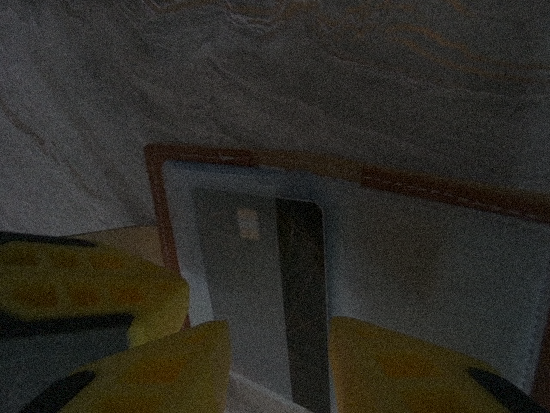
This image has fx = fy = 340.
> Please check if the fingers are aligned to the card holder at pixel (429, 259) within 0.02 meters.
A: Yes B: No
B
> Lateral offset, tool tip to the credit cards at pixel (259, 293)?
Left by 0.008 meters
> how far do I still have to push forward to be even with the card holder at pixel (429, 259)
0.010 meters
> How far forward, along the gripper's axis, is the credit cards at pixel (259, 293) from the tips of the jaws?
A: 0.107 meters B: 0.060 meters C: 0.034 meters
C
